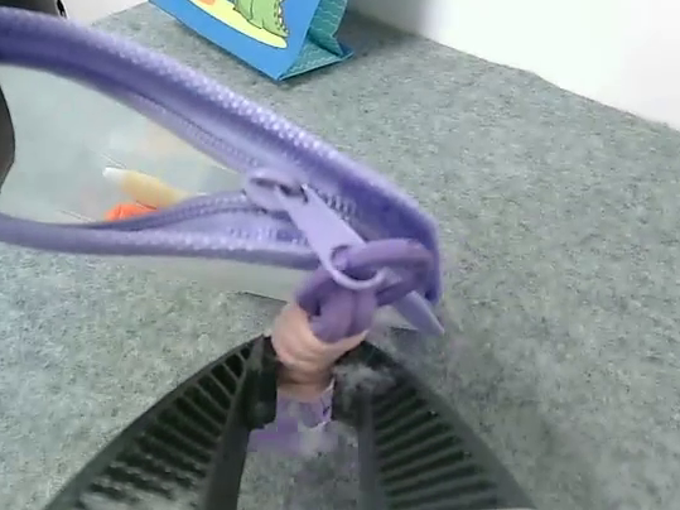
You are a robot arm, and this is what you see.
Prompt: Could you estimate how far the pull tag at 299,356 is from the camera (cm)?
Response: roughly 11.6 cm

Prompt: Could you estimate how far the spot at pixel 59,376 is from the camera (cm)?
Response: roughly 27.1 cm

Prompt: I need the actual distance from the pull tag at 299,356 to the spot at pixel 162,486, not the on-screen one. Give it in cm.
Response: roughly 3.9 cm

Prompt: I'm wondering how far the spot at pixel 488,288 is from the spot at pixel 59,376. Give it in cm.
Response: roughly 21.9 cm

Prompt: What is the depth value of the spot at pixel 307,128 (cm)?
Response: roughly 41.4 cm

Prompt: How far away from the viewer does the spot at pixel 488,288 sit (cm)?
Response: roughly 30.3 cm

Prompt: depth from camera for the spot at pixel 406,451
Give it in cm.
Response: roughly 9.5 cm

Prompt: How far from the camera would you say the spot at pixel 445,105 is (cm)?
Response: roughly 43.0 cm

